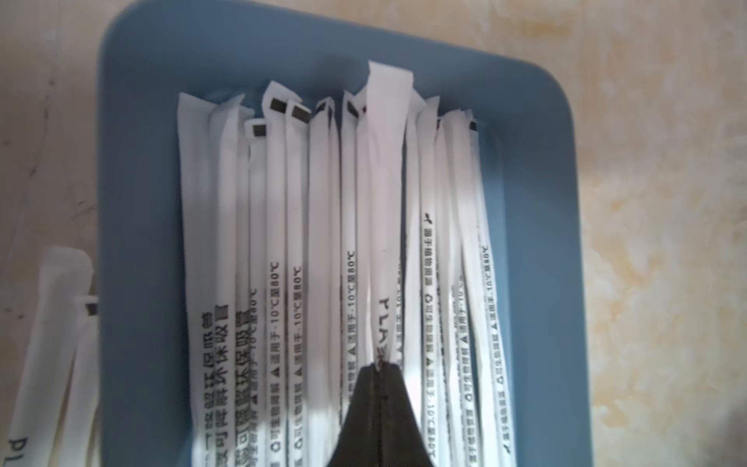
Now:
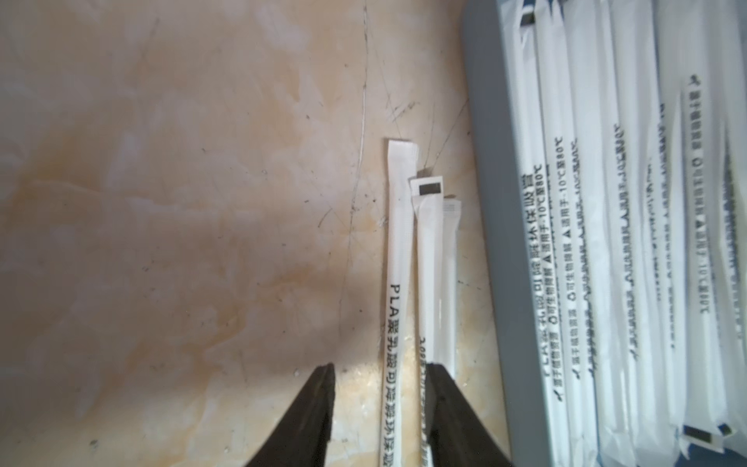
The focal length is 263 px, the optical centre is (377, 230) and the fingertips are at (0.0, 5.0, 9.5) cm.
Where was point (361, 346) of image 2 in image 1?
out of view
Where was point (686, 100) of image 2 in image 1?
[423, 234]
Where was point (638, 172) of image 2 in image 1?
[372, 304]
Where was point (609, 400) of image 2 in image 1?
out of view
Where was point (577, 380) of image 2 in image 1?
out of view
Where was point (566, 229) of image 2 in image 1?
[275, 366]
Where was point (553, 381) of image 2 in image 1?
out of view
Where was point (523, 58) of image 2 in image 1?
[242, 170]
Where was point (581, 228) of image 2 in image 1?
[299, 363]
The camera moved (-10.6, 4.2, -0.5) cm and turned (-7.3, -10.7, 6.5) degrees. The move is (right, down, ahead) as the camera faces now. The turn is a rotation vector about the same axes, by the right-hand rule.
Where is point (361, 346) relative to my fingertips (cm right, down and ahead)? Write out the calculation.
Same point in image 1: out of view, so can't triangulate
Estimated depth ~ 12.7 cm
Right of the camera ~ -0.7 cm
Down from the camera ~ 5.2 cm
Offset = (right, down, depth) - fingertips = (-0.7, 5.2, 12.7) - (0.0, 5.0, 9.5) = (-0.7, 0.2, 3.2) cm
Would closing now pinch that exact spot? no
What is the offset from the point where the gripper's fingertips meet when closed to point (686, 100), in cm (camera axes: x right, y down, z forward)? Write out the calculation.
Same point in image 1: (423, 234)
Lens distortion: small
Corrected for the turn = (423, 234) rotated by (7.3, 10.7, -6.5) degrees = (475, 191)
Shift in x = 475 - 686 = -211 px
Pixels from centre = 475 - 377 = 98 px
Depth = (focal length * move right - pixels from centre * move ahead) / shift = (263 * (-10.6) - 98 * (-0.5)) / (-211) = (-2787.8 - (-49)) / (-211) = -2738.8 / (-211) = 13.0 cm
Right of the camera ~ 15.4 cm
Down from the camera ~ -6.1 cm
Offset = (right, down, depth) - fingertips = (15.4, -6.1, 13.0) - (0.0, 5.0, 9.5) = (15.4, -11.1, 3.5) cm
Would closing now pinch that exact spot? no
